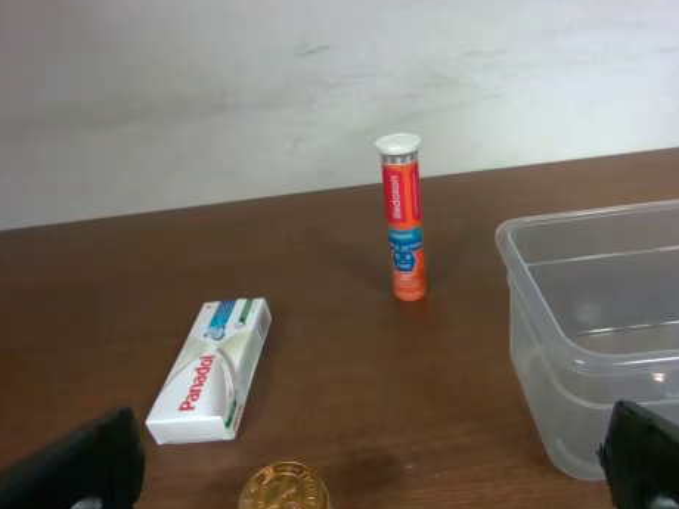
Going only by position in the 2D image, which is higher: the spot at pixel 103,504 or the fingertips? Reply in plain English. In the 2D image, the fingertips appear higher than the spot at pixel 103,504.
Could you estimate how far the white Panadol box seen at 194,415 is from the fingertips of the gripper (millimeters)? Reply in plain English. approx 234 millimeters
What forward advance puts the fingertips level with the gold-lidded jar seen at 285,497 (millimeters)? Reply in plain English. 72 millimeters or so.
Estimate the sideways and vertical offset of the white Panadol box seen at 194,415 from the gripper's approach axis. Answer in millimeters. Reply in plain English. Shift 112 millimeters left and 141 millimeters down.
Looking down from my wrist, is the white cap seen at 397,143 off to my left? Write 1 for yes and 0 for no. 0
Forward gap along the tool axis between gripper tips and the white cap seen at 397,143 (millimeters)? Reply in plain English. 270 millimeters from the fingertips.
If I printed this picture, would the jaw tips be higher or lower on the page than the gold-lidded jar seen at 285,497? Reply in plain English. In the picture, the jaw tips appear higher than the gold-lidded jar seen at 285,497.
